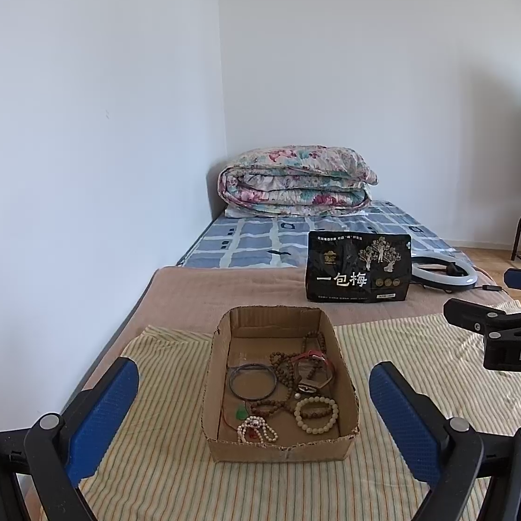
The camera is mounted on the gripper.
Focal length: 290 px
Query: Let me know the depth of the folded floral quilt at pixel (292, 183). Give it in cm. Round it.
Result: I'd estimate 127 cm.
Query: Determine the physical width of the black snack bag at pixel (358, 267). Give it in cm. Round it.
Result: It measures about 15 cm.
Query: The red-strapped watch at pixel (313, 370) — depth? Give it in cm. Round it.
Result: Close to 42 cm.
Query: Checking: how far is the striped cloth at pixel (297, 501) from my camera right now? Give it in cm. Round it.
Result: It's about 25 cm away.
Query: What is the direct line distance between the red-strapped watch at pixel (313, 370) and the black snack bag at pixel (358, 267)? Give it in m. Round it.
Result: Around 0.27 m, point to point.
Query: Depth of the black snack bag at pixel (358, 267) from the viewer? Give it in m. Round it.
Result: I'd estimate 0.59 m.
